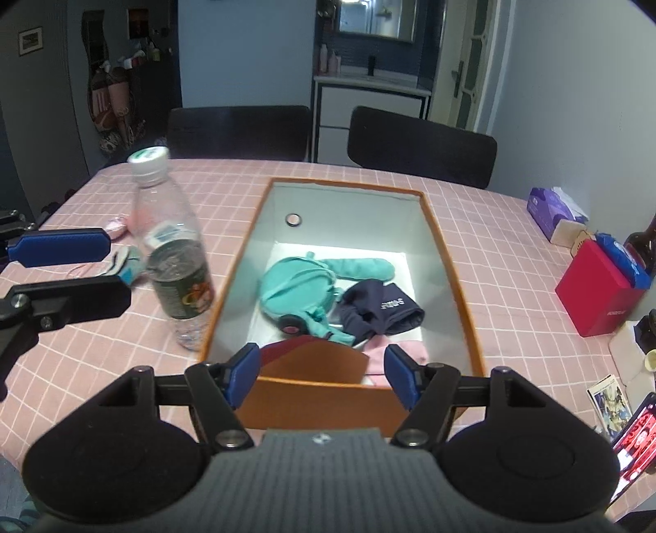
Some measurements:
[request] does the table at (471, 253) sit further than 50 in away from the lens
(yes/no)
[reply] no
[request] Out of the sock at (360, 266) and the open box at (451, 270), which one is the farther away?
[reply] the sock
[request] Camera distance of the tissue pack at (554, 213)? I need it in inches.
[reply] approximately 21.7 in
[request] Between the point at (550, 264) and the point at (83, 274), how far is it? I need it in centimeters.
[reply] approximately 88.8 cm
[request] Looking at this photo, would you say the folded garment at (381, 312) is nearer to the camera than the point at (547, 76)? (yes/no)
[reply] yes
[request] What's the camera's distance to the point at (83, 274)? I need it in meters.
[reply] approximately 0.408 m
